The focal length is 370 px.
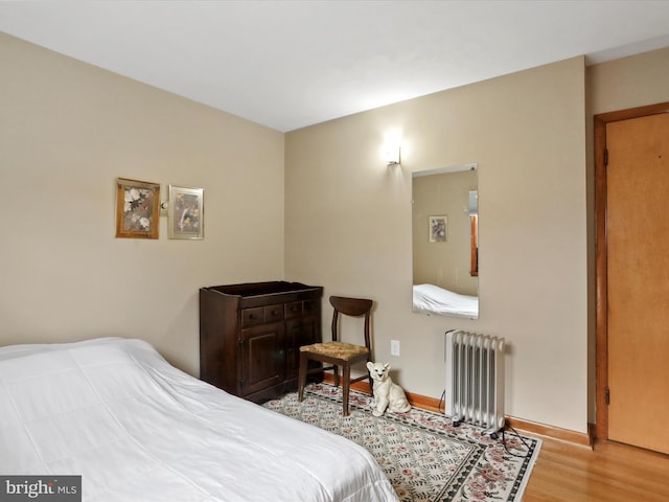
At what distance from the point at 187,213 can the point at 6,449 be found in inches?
77.4

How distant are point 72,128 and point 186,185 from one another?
846 millimetres

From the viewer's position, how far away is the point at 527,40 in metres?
2.20

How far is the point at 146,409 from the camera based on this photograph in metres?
1.77

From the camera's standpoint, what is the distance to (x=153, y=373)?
2102 mm

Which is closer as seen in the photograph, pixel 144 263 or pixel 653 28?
pixel 653 28

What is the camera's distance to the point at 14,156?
85.9 inches

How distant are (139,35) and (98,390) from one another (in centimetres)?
199

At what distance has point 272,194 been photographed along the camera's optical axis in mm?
3836

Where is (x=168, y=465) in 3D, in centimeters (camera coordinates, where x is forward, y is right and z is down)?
(132, -59, 76)

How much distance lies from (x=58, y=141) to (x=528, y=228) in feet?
10.4

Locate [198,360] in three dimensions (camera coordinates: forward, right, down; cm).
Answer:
(314, -116, 93)

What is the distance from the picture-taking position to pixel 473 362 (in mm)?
2629

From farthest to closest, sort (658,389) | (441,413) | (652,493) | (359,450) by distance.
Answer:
(441,413)
(658,389)
(652,493)
(359,450)

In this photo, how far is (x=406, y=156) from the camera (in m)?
3.15

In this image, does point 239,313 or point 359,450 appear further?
point 239,313

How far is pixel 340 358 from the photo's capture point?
289cm

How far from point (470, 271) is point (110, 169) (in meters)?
2.72

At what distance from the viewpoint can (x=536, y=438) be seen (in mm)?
2486

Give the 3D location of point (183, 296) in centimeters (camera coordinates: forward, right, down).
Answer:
(305, -124, 37)

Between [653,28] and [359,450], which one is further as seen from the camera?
[653,28]

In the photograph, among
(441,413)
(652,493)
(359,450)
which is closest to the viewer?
(359,450)

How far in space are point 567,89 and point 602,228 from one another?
3.12 ft
